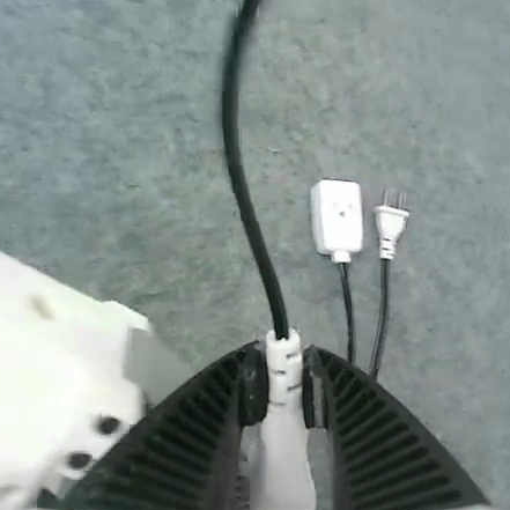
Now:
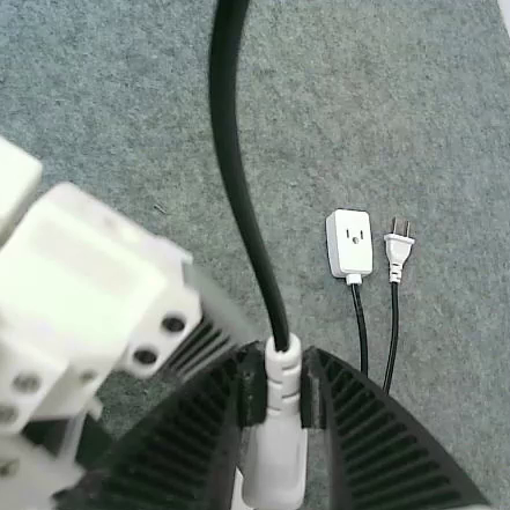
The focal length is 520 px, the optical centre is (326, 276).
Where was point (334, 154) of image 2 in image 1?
[321, 116]
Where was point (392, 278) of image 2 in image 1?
[382, 254]
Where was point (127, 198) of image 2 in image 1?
[90, 170]
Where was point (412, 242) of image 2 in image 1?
[405, 214]
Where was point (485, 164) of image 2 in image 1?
[489, 126]
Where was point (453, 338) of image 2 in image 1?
[446, 317]
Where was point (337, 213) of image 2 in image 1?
[322, 184]
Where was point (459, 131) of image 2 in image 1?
[462, 88]
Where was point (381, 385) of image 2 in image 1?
[368, 370]
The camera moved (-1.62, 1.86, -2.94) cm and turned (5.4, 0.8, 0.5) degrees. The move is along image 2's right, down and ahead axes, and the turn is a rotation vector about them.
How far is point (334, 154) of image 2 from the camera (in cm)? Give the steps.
In image 1: (321, 116)
Lens distortion: small
Corrected for the turn = (321, 116) rotated by (-5.4, -0.8, -0.5) degrees = (313, 168)
Parallax in x = 313 - 334 = -21 px
Pixels from centre = 313 - 326 = -13 px
Depth = (focal length × move right - pixels from centre × move ahead) / parallax = (520 × (-1.62) - (-13) × (-2.94)) / (-21) = (-842.4 - 38.22) / (-21) = -880.62 / (-21) = 41.9 cm
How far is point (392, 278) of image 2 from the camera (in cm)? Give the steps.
In image 1: (382, 254)
Lens distortion: small
Corrected for the turn = (382, 254) rotated by (-5.4, -0.8, -0.5) degrees = (375, 303)
Parallax in y = 303 - 278 = 25 px
Pixels from centre = 303 - 276 = 27 px
Depth = (focal length × move down - pixels from centre × move ahead) / parallax = (520 × 1.86 - 27 × (-2.94)) / 25 = (967.2 - (-79.38)) / 25 = 1046.58 / 25 = 41.9 cm
